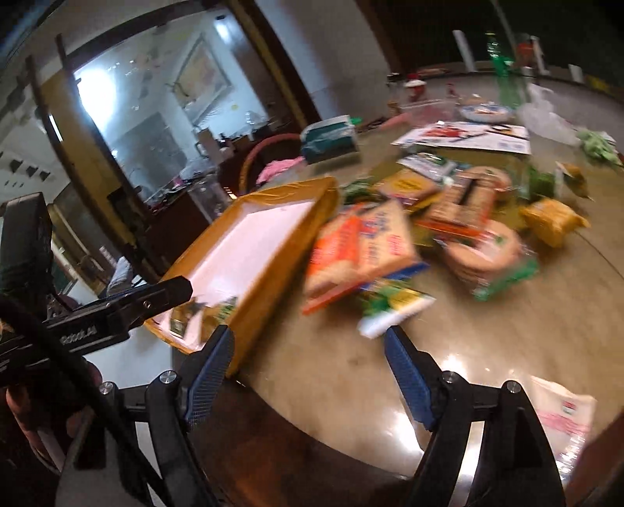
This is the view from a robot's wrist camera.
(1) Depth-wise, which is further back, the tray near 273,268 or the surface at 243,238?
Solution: The surface at 243,238 is more distant.
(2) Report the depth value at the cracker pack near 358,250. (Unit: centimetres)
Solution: Around 22.1 centimetres.
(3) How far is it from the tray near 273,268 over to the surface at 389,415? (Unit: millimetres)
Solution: Approximately 177 millimetres.
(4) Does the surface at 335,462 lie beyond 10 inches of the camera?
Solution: nope
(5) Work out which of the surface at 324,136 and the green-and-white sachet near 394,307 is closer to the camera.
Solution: Closer: the green-and-white sachet near 394,307
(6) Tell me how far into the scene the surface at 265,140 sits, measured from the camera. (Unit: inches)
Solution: 54.9 inches or so.
